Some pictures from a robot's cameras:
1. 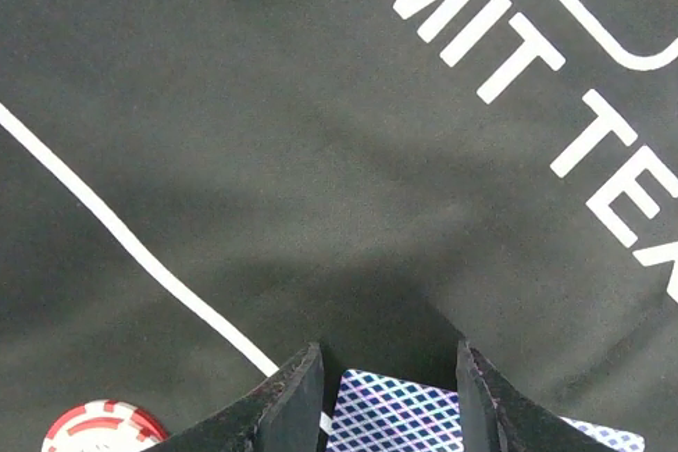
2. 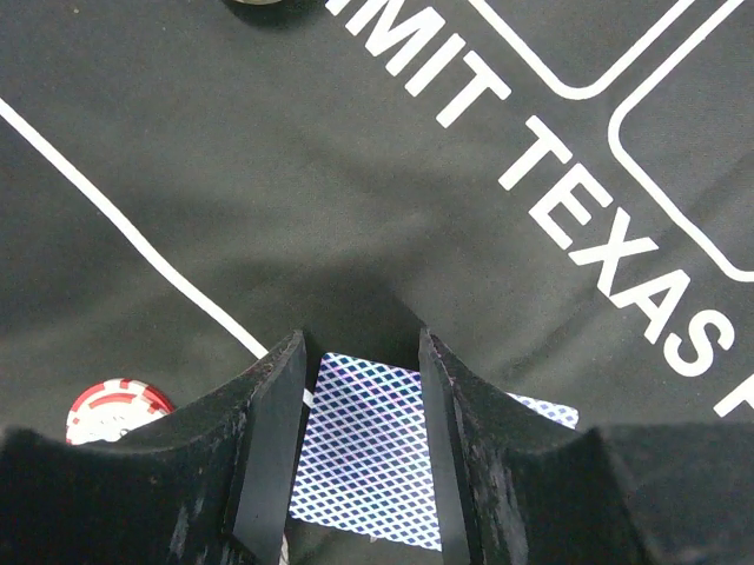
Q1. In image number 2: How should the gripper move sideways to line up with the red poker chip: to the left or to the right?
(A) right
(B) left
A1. B

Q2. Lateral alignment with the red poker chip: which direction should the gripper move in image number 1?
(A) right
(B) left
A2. B

